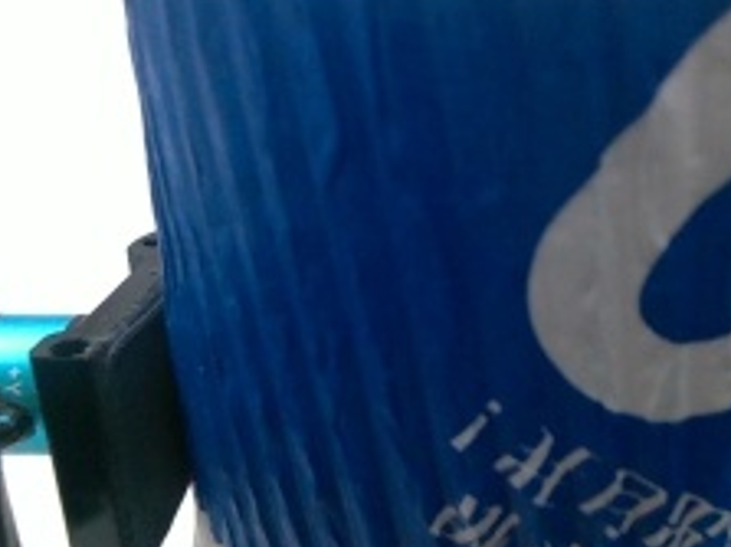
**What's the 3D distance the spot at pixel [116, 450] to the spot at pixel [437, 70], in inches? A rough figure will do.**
2

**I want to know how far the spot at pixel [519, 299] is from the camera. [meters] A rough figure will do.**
0.05

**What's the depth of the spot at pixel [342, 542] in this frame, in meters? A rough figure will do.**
0.06

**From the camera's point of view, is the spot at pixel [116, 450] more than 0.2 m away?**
nope

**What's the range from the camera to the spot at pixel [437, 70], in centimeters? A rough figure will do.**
4

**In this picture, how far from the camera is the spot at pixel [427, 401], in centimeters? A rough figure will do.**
5

